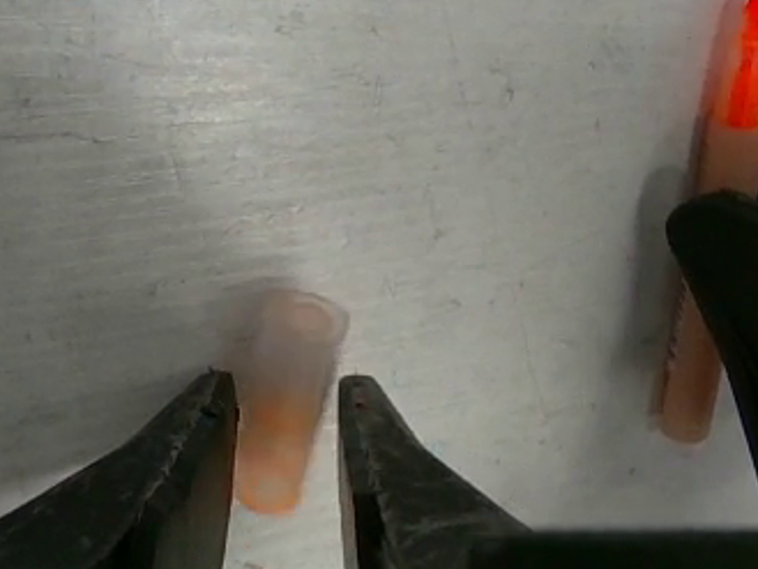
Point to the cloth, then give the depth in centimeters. I can't tell, because I don't see any cloth.
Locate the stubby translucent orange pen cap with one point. [289, 372]
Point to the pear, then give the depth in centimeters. I'd need a view that shows the pear, and this one doesn't.
